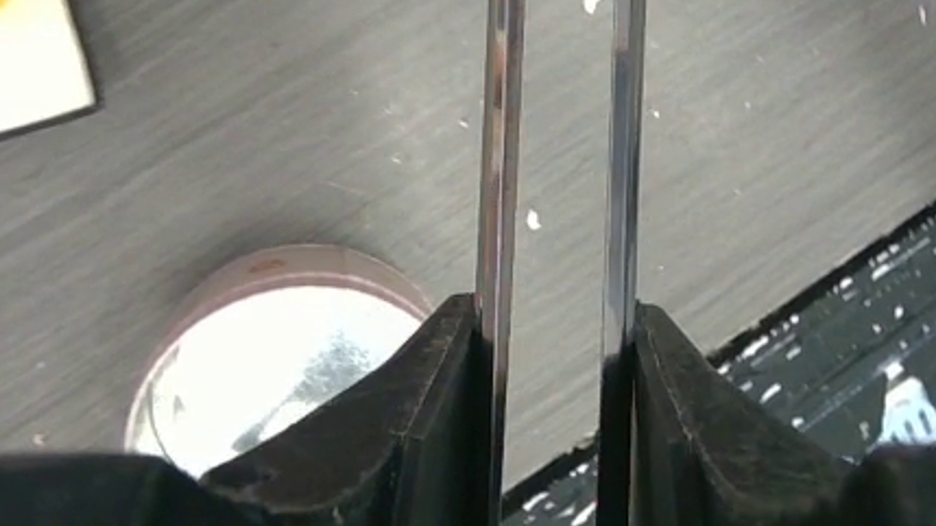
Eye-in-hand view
To move the white plate near column 14, row 73 farther from the frame's centre, would a right or left pan of the camera help? right
Would pulling the white plate near column 14, row 73 to the right bring it closer to the centre of the photo? yes
